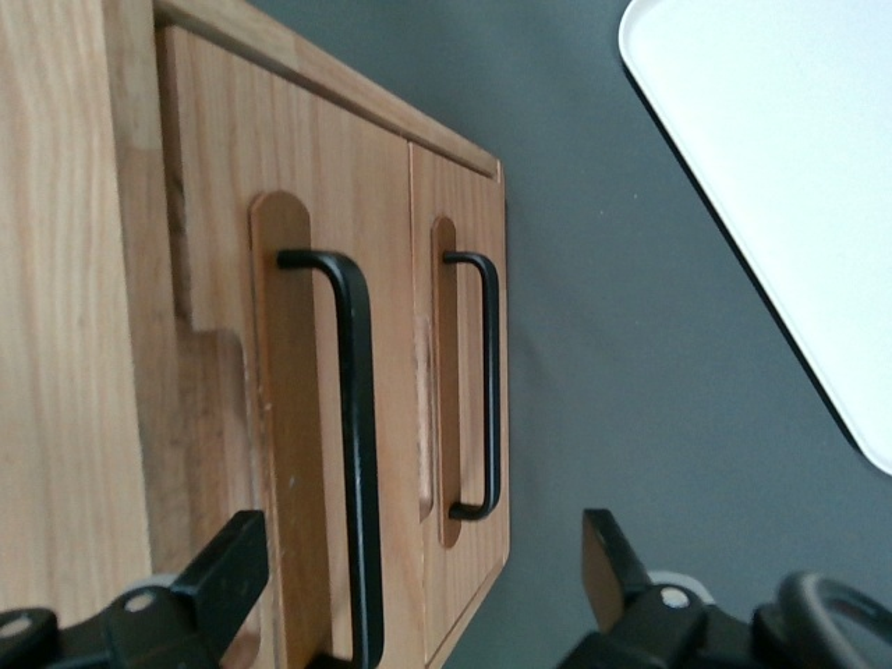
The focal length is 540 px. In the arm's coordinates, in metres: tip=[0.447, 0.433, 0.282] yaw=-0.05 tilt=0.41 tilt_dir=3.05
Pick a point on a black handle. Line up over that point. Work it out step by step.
Black handle: at (349, 282)
Where the gripper would land: (593, 360)
Gap right in the image ≈ -0.038 m
Gap up in the image ≈ 0.068 m
Image right, in the arm's axes = (cos(yaw), sin(yaw)) = (cos(-0.05), sin(-0.05)) = (0.999, -0.050)
Image up, in the arm's axes = (-sin(yaw), cos(yaw)) = (0.050, 0.999)
Move = gap right × image right + gap up × image up = -0.038 × (0.999, -0.050) + 0.068 × (0.050, 0.999) = (-0.035, 0.070) m
New position = tip + move = (0.447, 0.433) + (-0.035, 0.070) = (0.412, 0.503) m
Length of the move = √((-0.035)² + 0.070²) = 0.078 m
Lined up to begin with (within 0.02 m)? 0.078 ≥ 0.02, so no
